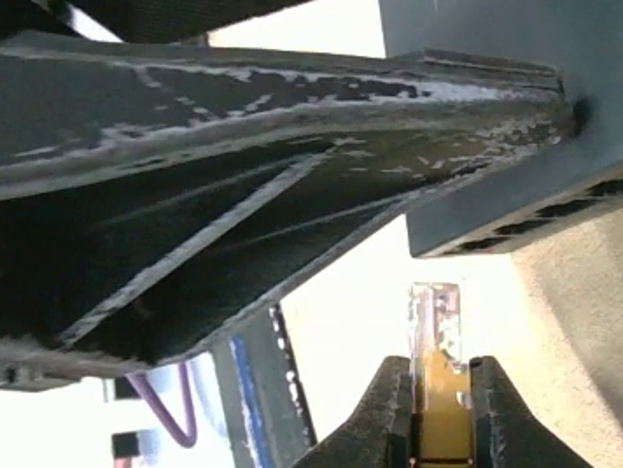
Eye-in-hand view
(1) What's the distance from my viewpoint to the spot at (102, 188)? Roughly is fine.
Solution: 11 centimeters
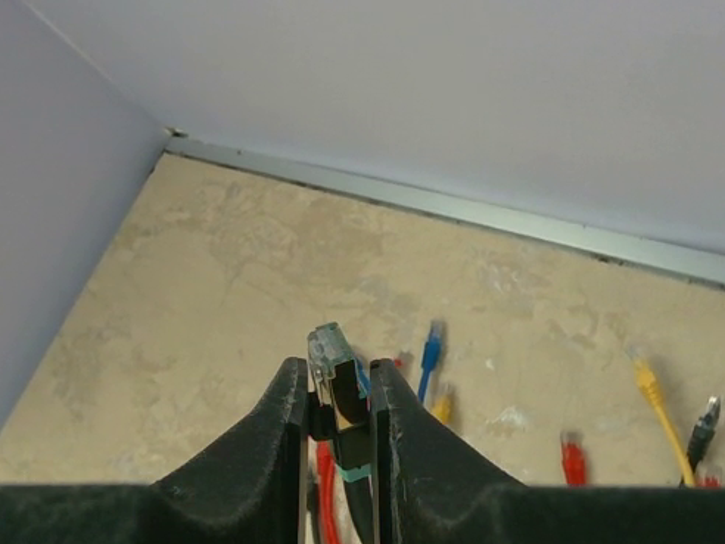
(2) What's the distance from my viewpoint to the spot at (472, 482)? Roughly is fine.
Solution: 8 centimeters
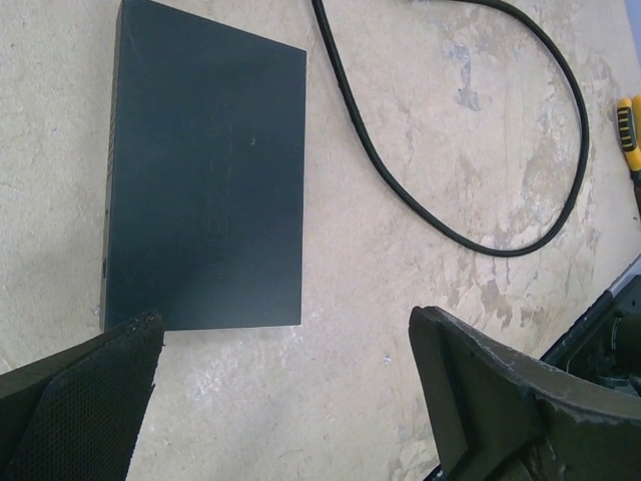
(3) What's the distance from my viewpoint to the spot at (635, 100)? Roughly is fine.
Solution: 52 centimeters
